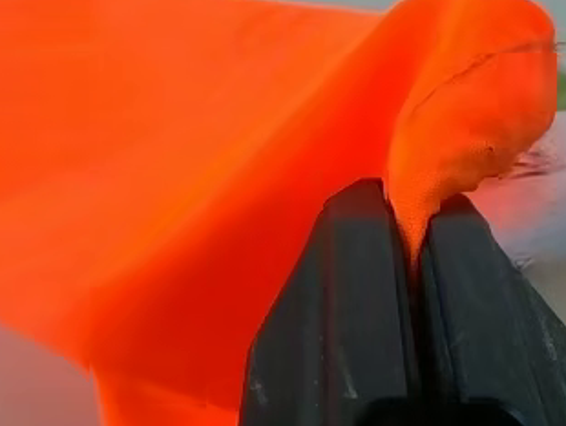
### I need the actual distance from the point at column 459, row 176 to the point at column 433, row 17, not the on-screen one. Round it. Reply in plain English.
The distance separating the point at column 459, row 176 and the point at column 433, row 17 is roughly 3 cm.

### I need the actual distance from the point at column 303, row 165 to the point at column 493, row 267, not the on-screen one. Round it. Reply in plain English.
The distance separating the point at column 303, row 165 and the point at column 493, row 267 is roughly 4 cm.

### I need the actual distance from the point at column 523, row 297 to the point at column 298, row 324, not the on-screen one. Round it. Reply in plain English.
The distance separating the point at column 523, row 297 and the point at column 298, row 324 is roughly 2 cm.

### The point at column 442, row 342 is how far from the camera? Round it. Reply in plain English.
The point at column 442, row 342 lies at roughly 7 cm from the camera.

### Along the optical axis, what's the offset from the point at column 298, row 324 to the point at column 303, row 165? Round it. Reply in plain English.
With the point at column 298, row 324 set to zero depth, the point at column 303, row 165 sits at 4 cm.

